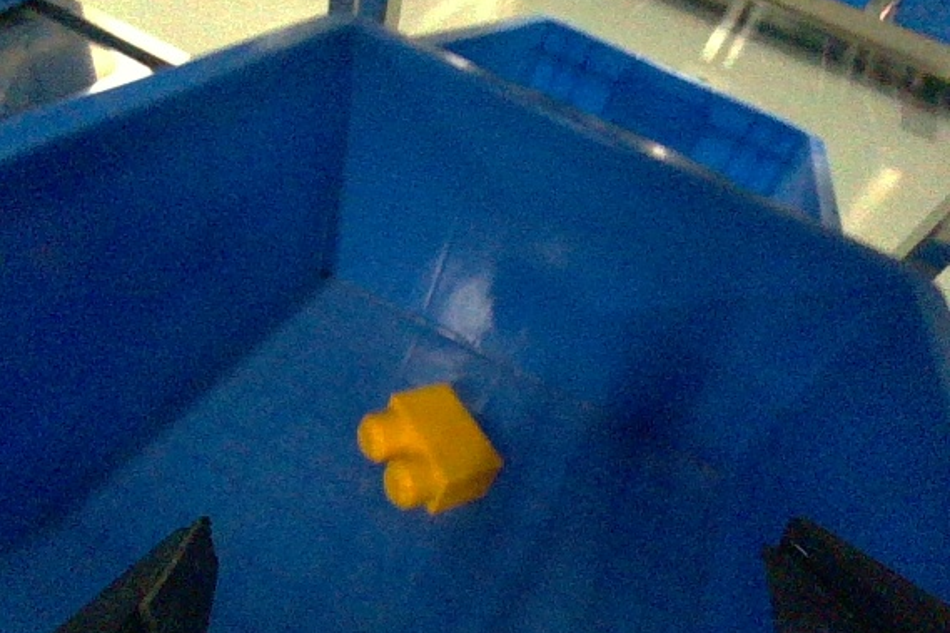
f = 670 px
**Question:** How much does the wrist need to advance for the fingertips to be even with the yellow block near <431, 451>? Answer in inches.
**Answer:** 8.3 inches

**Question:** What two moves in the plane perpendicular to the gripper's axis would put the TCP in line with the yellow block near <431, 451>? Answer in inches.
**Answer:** 0.3 inches left, 5.1 inches down

